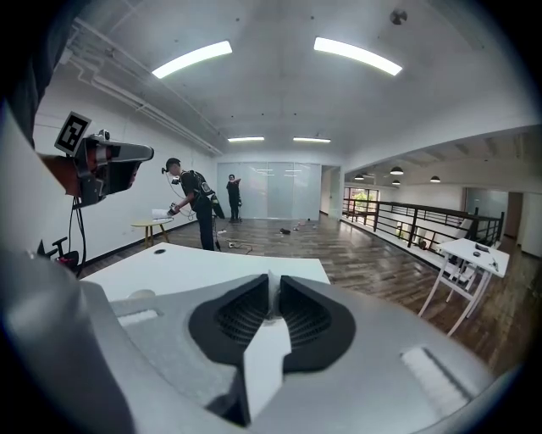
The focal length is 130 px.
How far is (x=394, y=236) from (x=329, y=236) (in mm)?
1840

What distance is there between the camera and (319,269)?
0.468m

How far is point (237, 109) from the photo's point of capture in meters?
3.122

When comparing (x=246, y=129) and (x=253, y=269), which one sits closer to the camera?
(x=253, y=269)

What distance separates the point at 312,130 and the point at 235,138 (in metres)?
2.766

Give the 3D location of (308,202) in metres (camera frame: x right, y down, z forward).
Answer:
(1.312, -0.516, 4.947)

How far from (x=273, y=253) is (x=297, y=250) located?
0.468m

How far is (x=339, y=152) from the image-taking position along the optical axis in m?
4.567

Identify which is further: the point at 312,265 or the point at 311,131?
the point at 311,131

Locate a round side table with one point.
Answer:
(152, 223)

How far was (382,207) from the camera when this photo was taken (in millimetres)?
3357

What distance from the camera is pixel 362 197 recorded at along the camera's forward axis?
14.181ft

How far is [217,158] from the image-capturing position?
4.813 m

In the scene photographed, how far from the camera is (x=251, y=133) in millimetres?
4330

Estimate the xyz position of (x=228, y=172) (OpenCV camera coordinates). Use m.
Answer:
(-1.896, -1.729, 4.896)

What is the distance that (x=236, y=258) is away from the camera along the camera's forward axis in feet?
1.753

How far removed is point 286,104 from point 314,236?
3674mm

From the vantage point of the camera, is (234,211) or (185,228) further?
(234,211)
